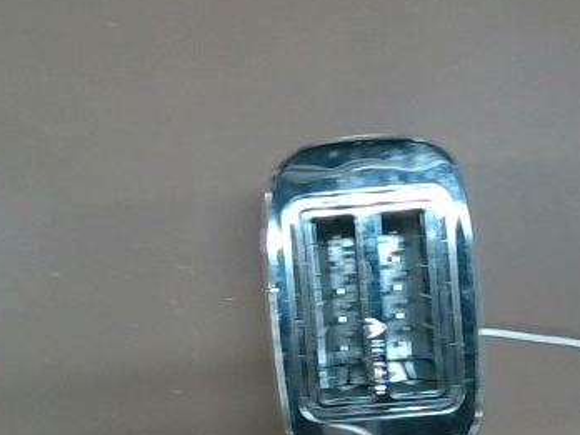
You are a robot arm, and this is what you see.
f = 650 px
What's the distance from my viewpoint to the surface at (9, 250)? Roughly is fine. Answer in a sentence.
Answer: It's about 686 mm away.
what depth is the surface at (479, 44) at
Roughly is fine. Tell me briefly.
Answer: 647 mm, roughly.
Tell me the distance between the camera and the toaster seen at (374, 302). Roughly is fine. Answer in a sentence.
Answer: I'd estimate 476 mm.
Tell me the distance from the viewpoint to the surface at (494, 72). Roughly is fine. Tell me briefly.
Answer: Looks like 644 mm.
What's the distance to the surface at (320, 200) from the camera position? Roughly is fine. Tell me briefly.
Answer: Depth: 473 mm.
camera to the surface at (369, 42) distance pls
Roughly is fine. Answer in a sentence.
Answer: The camera is 660 mm from the surface at (369, 42).
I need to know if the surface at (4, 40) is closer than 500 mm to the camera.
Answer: no
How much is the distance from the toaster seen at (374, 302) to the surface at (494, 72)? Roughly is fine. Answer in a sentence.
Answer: My estimate is 305 mm.
